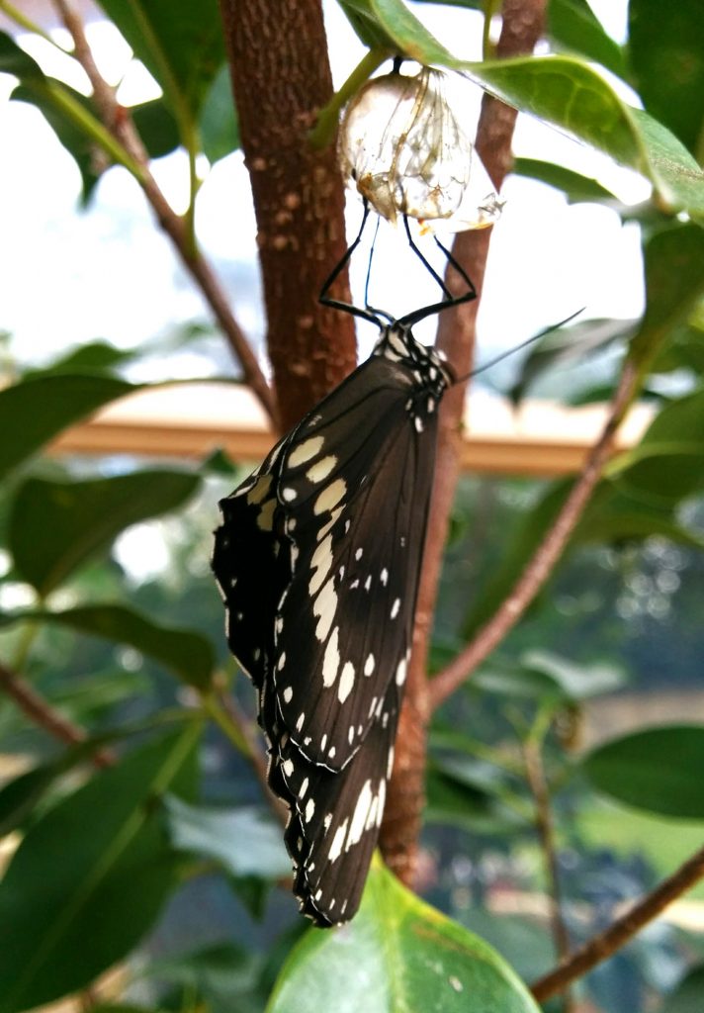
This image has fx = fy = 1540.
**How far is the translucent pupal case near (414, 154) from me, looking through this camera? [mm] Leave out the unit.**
152

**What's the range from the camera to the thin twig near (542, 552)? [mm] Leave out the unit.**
225

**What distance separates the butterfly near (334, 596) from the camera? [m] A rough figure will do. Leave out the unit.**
0.15

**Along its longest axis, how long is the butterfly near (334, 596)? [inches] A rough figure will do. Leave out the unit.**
3

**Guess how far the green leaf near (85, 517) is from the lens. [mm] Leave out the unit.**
262

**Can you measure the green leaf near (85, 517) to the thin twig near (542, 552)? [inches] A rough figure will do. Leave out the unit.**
3

